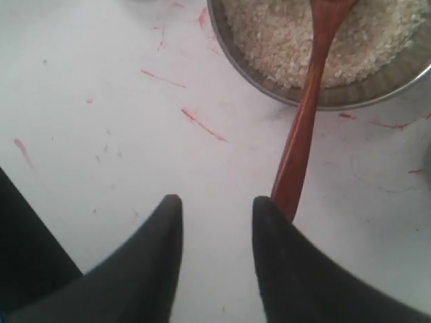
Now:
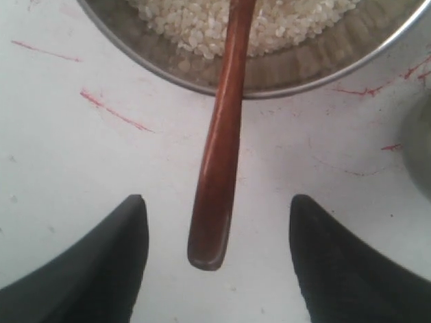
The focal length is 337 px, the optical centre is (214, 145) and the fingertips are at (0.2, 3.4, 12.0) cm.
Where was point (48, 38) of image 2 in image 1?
[167, 70]
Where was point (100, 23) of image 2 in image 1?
[227, 53]
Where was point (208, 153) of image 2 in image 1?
[289, 142]
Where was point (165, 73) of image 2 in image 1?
[260, 86]
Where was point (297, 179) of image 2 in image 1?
[340, 190]
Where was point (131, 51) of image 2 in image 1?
[241, 70]
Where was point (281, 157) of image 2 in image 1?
[328, 171]
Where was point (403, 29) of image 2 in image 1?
[421, 73]
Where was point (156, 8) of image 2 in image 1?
[257, 53]
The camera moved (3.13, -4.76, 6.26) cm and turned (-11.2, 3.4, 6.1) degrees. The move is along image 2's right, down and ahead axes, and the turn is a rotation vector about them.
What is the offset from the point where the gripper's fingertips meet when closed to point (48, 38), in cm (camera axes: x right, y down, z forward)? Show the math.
Same point in image 1: (167, 70)
Lens distortion: small
Without the rotation = (167, 70) rotated by (11.2, -3.4, -6.1) degrees = (131, 3)
Disparity in x = 131 - 48 = 83 px
Pixels from centre = 131 - 214 = -83 px
Depth = (focal length · move right - pixels from centre · move ahead) / disparity = (337 · 3.13 - (-83) · 6.26) / 83 = (1054.81 - (-519.58)) / 83 = 1574.39 / 83 = 19.0 cm
Right of the camera = (x - centre x) · depth / focal length = (48 - 214) · 19.0 / 337 = -9.4 cm
Down from the camera = (y - centre y) · depth / focal length = (38 - 145) · 19.0 / 337 = -6.0 cm
Offset = (right, down, depth) - fingertips = (-9.4, -6.0, 19.0) - (0.2, 3.4, 12.0) = (-9.6, -9.4, 7.0) cm
Between the fingers? no
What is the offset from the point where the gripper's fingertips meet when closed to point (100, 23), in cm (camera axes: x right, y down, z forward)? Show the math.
Same point in image 1: (227, 53)
Lens distortion: small
Without the rotation = (227, 53) rotated by (11.2, -3.4, -6.1) degrees = (193, -23)
Disparity in x = 193 - 100 = 93 px
Pixels from centre = 193 - 214 = -21 px
Depth = (focal length · move right - pixels from centre · move ahead) / disparity = (337 · 3.13 - (-21) · 6.26) / 93 = (1054.81 - (-131.46)) / 93 = 1186.27 / 93 = 12.8 cm
Right of the camera = (x - centre x) · depth / focal length = (100 - 214) · 12.8 / 337 = -4.3 cm
Down from the camera = (y - centre y) · depth / focal length = (23 - 145) · 12.8 / 337 = -4.6 cm
Offset = (right, down, depth) - fingertips = (-4.3, -4.6, 12.8) - (0.2, 3.4, 12.0) = (-4.5, -8.0, 0.8) cm
Between the fingers? no
